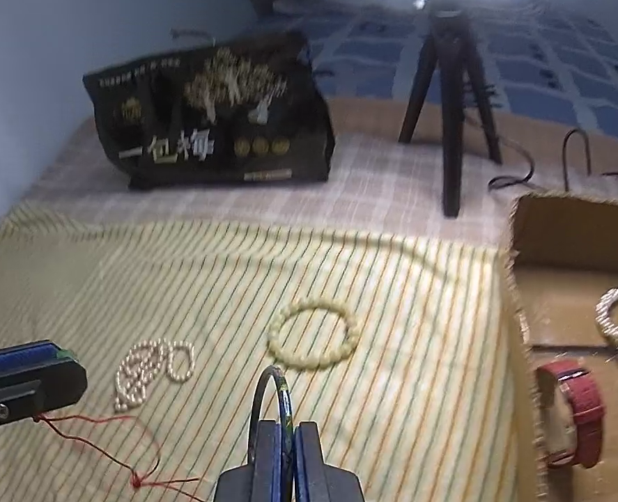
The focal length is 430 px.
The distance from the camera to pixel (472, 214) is 37 centimetres.
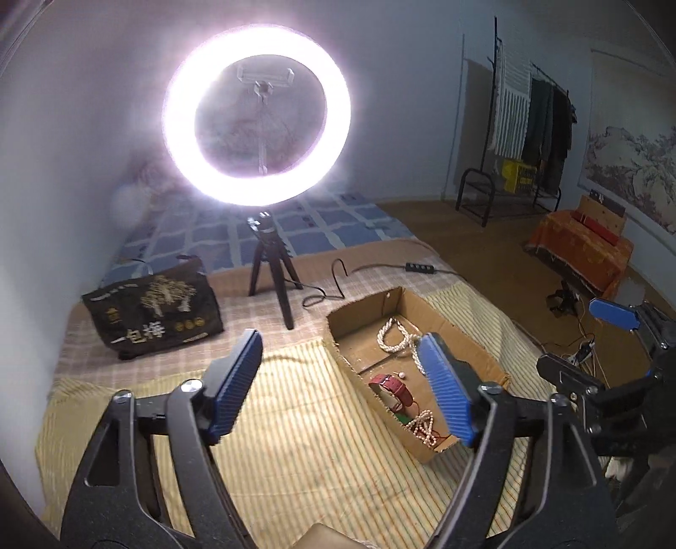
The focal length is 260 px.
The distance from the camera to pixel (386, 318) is 47 centimetres.
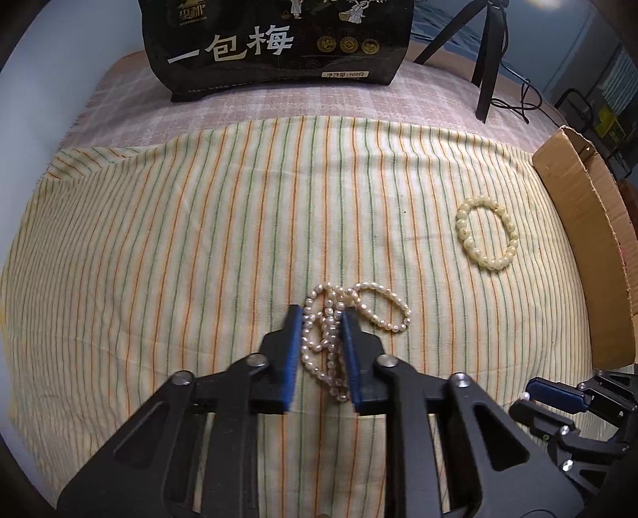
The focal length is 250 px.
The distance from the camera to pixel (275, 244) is 13 centimetres.
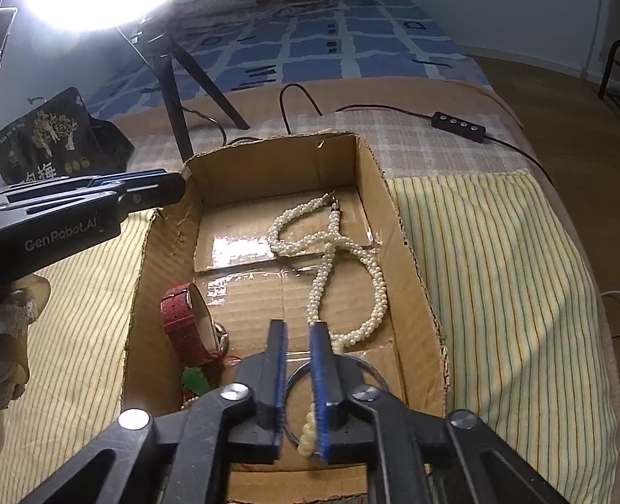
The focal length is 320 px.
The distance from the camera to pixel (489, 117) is 36 centimetres.
